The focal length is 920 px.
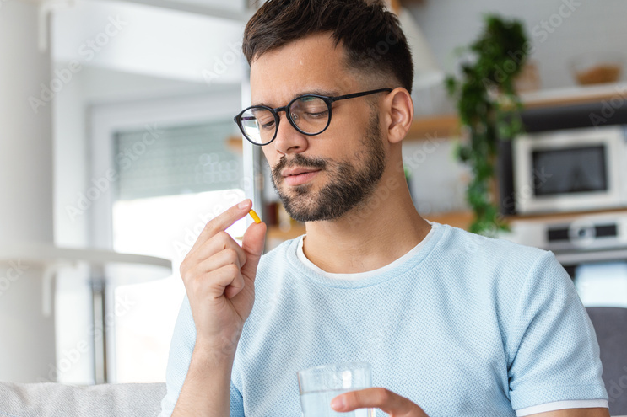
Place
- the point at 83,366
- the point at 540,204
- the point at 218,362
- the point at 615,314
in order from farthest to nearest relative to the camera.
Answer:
the point at 83,366 → the point at 540,204 → the point at 615,314 → the point at 218,362

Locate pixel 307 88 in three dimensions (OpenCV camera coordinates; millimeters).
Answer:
(-10, -203, 1545)

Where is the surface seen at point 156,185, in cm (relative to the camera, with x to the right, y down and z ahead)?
(-103, -15, 601)

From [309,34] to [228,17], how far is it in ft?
4.22

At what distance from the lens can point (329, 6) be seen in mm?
1630

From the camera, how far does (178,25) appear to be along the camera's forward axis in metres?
2.85

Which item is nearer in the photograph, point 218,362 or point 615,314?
point 218,362

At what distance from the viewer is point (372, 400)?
112 cm

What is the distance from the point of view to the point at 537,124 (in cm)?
492

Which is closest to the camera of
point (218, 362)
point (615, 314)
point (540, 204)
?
point (218, 362)

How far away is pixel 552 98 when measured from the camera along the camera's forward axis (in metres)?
4.78

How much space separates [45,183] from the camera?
262cm

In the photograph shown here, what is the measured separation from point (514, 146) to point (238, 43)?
220 centimetres

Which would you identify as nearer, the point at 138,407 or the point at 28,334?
the point at 138,407

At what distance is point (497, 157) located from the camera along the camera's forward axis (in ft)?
15.9

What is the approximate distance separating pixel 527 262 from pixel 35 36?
1714mm

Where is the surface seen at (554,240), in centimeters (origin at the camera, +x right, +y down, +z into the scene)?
(123, 16, 471)

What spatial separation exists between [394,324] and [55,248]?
124cm

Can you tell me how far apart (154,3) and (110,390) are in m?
1.31

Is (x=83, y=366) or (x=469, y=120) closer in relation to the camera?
(x=469, y=120)

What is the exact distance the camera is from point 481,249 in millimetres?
1549

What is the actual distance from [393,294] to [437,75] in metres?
2.74

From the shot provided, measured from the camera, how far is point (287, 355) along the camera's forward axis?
5.01 feet
